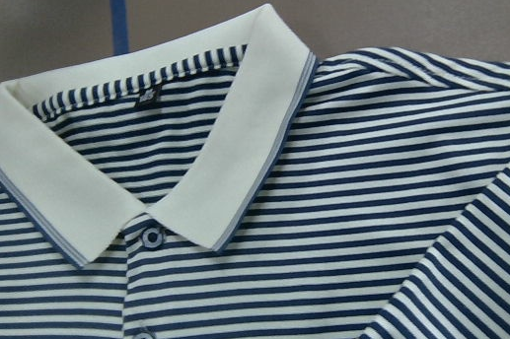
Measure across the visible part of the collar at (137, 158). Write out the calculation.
Physical span ≈ 15.7 cm
Edges: (12, 196), (295, 111)
Span in the image = √((295 - 12)² + (196 - 111)²) = 295 px
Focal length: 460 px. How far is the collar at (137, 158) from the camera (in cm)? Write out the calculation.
Depth = focal length · physical span / span in the image = 460 · 15.7 / 295 = 24.5 cm
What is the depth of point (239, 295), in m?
0.213
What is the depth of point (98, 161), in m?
0.248
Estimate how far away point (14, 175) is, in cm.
24.1
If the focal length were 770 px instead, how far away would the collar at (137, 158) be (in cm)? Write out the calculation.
Depth = focal length · physical span / span in the image = 770 · 15.7 / 295 = 41.0 cm
